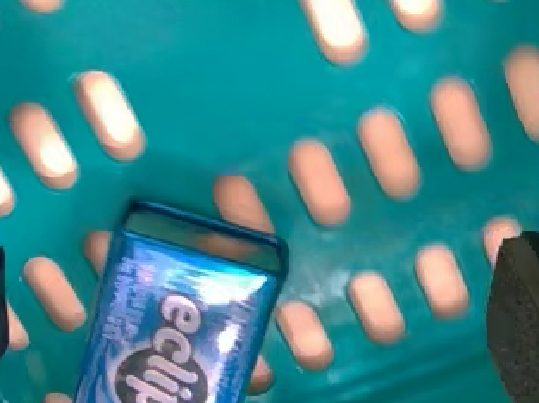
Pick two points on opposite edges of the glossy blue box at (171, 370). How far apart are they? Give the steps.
Physical size ≈ 3.9 cm
Edges: (88, 346), (244, 391)
Size in pixels = sqrt((244 - 88)^2 + (391 - 346)^2) = 162 px
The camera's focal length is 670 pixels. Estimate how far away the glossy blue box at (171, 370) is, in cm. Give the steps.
Distance = focal length * physical size / size in pixels = 670 * 3.9 / 162 = 16.1 cm
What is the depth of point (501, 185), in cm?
16.5
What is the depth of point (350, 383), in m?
0.18
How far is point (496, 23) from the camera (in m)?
0.15
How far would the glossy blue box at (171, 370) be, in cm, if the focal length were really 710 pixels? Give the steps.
Distance = focal length * physical size / size in pixels = 710 * 3.9 / 162 = 17.1 cm
